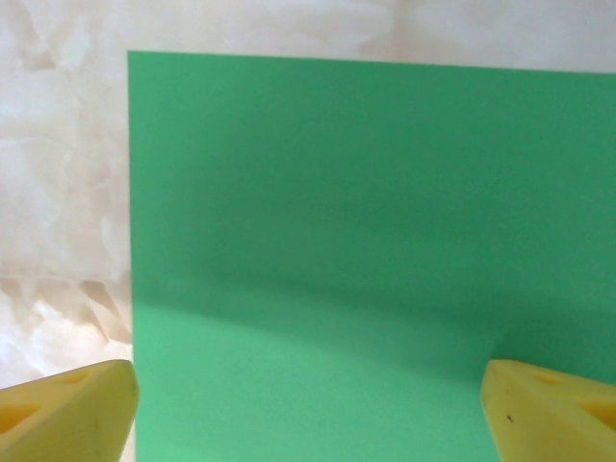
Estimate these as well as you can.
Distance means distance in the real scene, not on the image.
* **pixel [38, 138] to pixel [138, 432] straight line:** 101 millimetres
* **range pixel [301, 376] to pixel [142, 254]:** 59 millimetres
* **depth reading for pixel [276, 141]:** 95 millimetres
